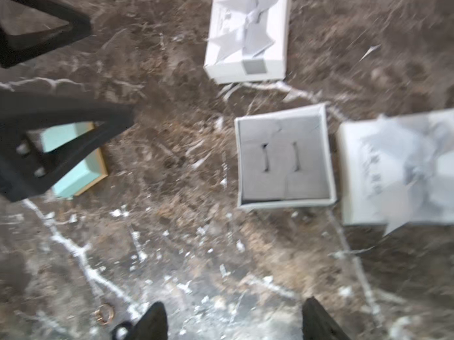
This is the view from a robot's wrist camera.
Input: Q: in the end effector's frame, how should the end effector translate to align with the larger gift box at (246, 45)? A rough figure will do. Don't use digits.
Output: right zero inches, up four inches
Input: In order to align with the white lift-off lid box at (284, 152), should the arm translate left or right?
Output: right
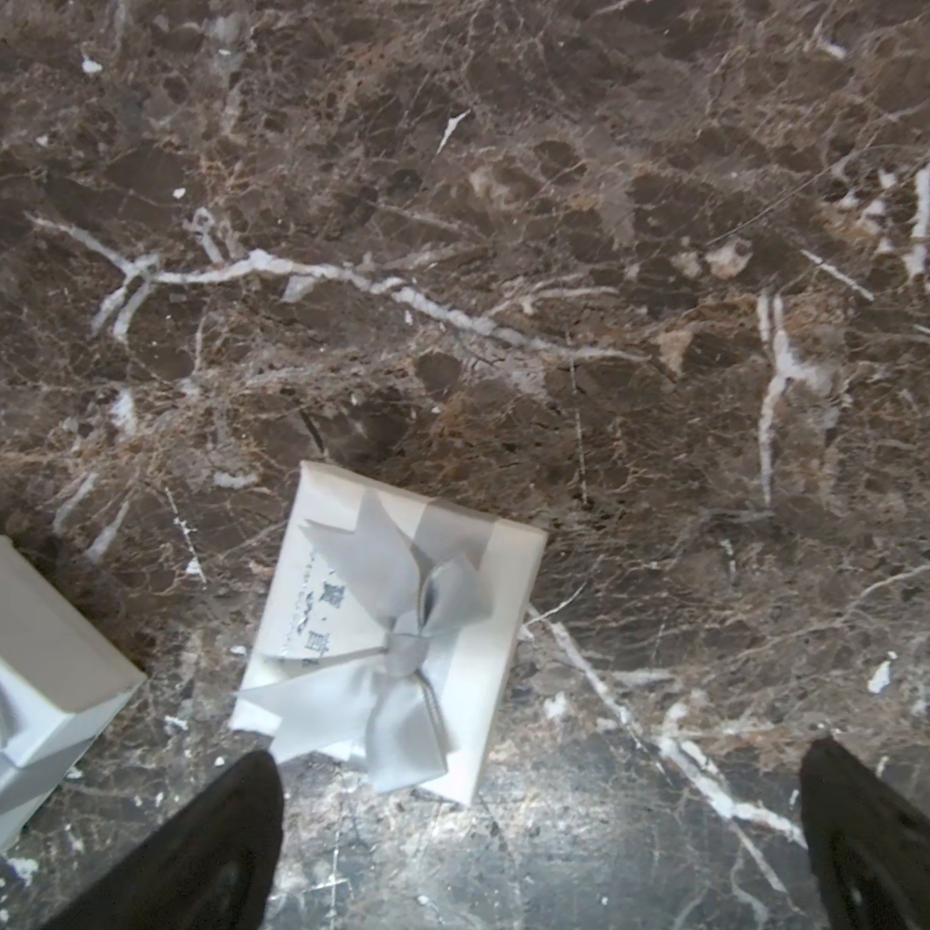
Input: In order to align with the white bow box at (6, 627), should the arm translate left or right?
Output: left
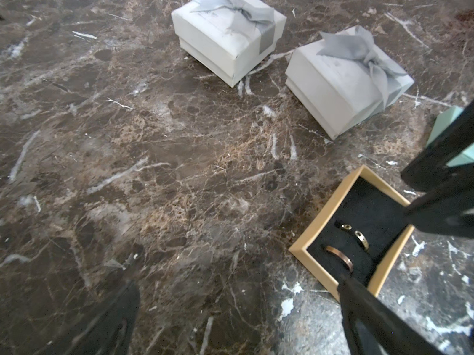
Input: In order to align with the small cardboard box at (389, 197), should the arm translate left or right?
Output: right
